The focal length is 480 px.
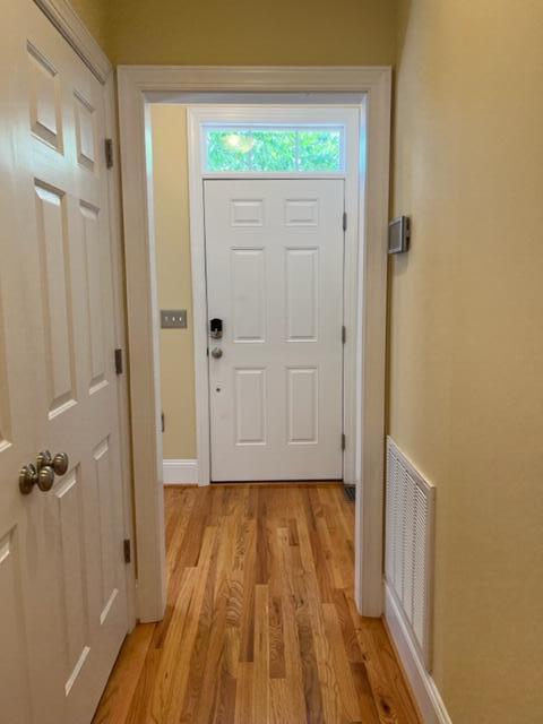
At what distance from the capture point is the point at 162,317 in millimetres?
3188

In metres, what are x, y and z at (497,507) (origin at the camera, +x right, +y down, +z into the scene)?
(0.47, 0.30, 1.01)

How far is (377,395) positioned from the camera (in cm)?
188

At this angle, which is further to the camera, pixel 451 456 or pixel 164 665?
pixel 164 665

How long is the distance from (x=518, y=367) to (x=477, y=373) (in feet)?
0.59

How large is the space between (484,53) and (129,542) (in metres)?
1.89

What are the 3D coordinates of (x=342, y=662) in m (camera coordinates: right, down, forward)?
(0.25, 1.08, 1.74)

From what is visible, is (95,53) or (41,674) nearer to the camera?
(41,674)

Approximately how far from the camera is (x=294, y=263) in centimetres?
314

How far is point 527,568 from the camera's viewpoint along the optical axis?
2.94ft

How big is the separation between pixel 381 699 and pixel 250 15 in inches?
93.9

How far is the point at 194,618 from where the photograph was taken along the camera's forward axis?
6.51 feet

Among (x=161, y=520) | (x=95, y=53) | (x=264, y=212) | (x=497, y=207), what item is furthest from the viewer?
(x=264, y=212)

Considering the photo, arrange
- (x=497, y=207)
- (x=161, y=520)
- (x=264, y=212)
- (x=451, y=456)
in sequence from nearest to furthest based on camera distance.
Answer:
1. (x=497, y=207)
2. (x=451, y=456)
3. (x=161, y=520)
4. (x=264, y=212)

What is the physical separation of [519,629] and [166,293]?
2.71m

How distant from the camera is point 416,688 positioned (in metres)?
1.54

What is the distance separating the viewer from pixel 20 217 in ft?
3.44

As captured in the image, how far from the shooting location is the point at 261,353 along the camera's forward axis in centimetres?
321

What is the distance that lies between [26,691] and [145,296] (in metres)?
1.23

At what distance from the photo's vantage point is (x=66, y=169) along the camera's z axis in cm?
131

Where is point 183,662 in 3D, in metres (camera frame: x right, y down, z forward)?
(-0.32, 1.08, 1.75)

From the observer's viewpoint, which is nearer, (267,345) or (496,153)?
(496,153)

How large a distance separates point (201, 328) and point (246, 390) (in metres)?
0.51
